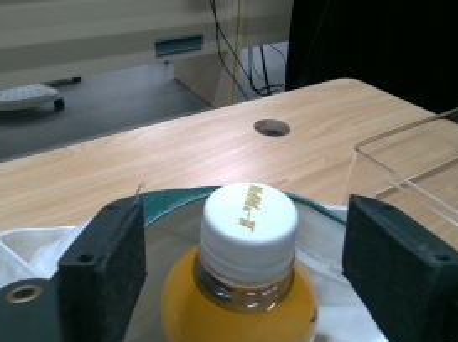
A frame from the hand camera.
Input: To land on the white cap located at (x=249, y=225), should the small bottle move up or down on screen? Format: JSON
Output: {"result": "up"}
Input: Is the white cap located at (x=249, y=225) more than 15 millimeters in width? Format: JSON
Output: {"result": true}
